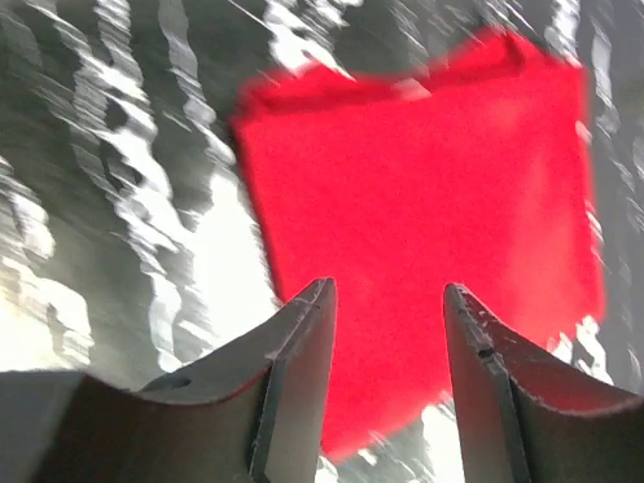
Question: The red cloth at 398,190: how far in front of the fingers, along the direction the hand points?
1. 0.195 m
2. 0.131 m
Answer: 2.

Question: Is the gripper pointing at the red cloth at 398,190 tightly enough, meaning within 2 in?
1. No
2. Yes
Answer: 1.

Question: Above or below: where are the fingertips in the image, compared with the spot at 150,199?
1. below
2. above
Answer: 1.

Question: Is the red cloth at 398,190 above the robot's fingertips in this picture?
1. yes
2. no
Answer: 1.

